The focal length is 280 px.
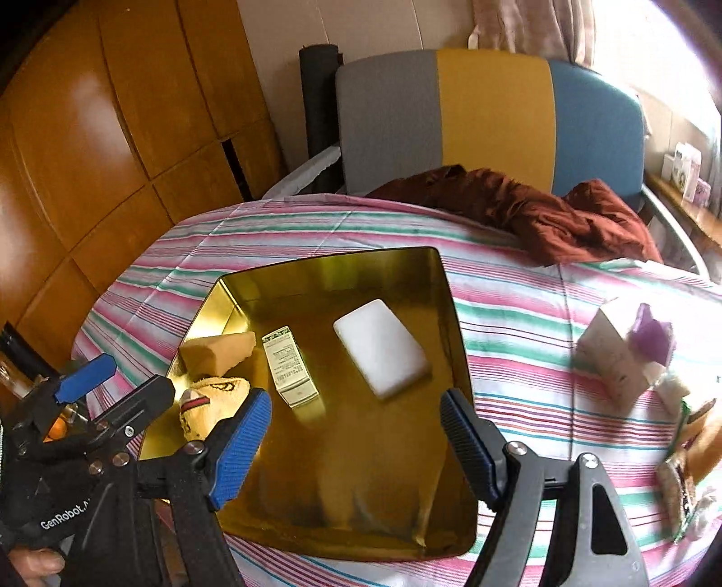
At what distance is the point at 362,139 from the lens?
2.788 ft

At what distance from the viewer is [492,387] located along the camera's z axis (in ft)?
0.723

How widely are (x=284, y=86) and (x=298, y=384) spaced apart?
1430 mm

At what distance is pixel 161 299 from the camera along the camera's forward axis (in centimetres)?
43.5

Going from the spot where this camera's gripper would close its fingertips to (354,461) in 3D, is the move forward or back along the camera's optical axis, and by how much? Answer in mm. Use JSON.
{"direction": "forward", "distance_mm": 75}

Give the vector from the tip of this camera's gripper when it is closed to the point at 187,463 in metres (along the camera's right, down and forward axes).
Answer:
(-0.052, 0.008, -0.066)

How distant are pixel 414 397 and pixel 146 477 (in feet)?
0.695

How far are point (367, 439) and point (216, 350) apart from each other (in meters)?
0.161

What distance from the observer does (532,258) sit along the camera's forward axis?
0.316m

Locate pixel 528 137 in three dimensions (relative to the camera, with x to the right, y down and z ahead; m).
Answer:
(0.534, -0.543, 0.595)

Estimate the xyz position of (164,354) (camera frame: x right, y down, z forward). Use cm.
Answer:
(-27.6, 5.7, 33.4)

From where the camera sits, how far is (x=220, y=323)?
32.9 cm

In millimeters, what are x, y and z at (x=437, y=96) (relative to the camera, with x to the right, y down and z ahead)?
(263, -692, 649)

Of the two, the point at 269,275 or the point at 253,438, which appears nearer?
the point at 253,438

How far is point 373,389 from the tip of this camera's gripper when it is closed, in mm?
102

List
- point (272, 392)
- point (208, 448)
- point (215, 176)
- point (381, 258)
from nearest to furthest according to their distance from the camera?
point (208, 448) → point (272, 392) → point (381, 258) → point (215, 176)

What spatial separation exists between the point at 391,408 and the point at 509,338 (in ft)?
0.455

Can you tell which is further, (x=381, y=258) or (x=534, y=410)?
(x=381, y=258)

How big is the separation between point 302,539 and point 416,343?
0.196 m

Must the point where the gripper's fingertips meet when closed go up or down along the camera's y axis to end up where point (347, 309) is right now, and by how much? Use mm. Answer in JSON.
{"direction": "up", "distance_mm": 42}

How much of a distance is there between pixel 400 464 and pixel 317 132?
1.154 metres

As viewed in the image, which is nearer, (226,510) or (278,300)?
(226,510)

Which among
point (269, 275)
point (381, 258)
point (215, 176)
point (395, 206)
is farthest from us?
point (215, 176)

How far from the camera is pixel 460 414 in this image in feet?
0.314

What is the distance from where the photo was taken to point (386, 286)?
0.325 meters

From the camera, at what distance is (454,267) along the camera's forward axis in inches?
13.05

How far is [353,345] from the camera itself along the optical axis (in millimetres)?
258
